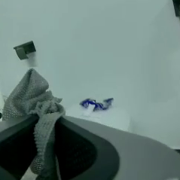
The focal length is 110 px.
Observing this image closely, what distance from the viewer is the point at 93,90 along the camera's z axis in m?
0.843

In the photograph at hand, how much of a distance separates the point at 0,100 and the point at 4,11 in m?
0.936

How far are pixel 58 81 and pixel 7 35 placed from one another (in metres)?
0.722

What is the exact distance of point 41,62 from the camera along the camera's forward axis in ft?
2.883

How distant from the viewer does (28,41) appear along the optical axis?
0.767m

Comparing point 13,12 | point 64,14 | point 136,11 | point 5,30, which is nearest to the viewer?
point 136,11

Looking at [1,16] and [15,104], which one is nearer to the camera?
[15,104]

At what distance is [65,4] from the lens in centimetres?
55.7

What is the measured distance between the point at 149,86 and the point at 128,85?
0.122 meters

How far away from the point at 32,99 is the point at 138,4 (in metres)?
0.623

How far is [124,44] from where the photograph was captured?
0.603 meters

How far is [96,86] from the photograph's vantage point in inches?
32.24

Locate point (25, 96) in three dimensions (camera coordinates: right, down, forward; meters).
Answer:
(-0.062, 0.009, 0.103)

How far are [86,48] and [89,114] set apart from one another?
38.3 cm

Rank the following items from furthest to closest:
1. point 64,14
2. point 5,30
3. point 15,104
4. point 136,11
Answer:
point 5,30 > point 64,14 > point 136,11 > point 15,104

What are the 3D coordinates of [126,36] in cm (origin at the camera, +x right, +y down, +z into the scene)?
(20.7, -26.6, 57.6)

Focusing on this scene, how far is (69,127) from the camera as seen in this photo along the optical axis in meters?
0.091

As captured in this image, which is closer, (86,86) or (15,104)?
(15,104)

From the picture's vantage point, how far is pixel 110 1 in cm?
49.2

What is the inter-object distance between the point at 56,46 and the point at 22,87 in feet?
2.402

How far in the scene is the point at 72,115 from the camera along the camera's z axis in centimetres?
63.8

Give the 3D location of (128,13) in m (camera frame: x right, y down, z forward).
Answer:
(0.216, -0.361, 0.505)
